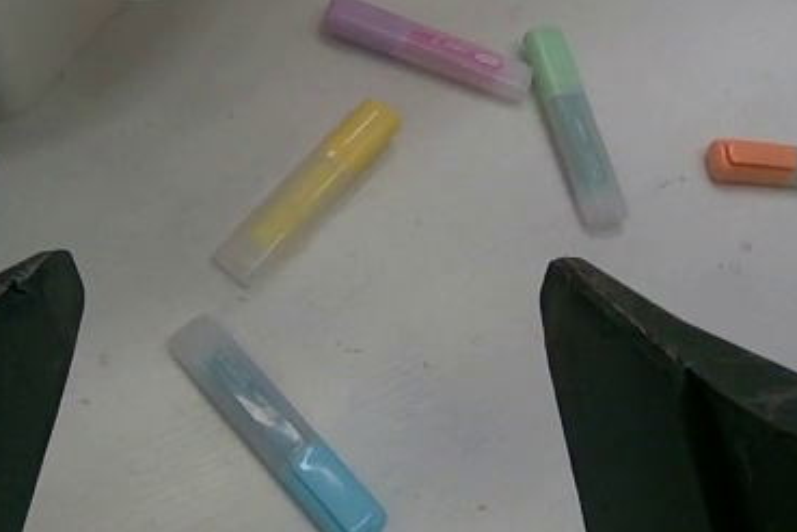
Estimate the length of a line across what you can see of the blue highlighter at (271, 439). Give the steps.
Real size ≈ 2.3 cm
Edges: (256, 452), (299, 416)
Size in the image = √((299 - 256)² + (452 - 416)²) = 56 px
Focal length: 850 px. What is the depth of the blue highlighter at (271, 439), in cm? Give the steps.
Distance from the camera = focal length · real size / size in the image = 850 · 2.3 / 56 = 34.9 cm
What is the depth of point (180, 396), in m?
0.37
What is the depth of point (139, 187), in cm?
41.0
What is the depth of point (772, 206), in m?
0.46
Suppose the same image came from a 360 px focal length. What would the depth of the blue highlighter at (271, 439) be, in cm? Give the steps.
Distance from the camera = focal length · real size / size in the image = 360 · 2.3 / 56 = 14.8 cm
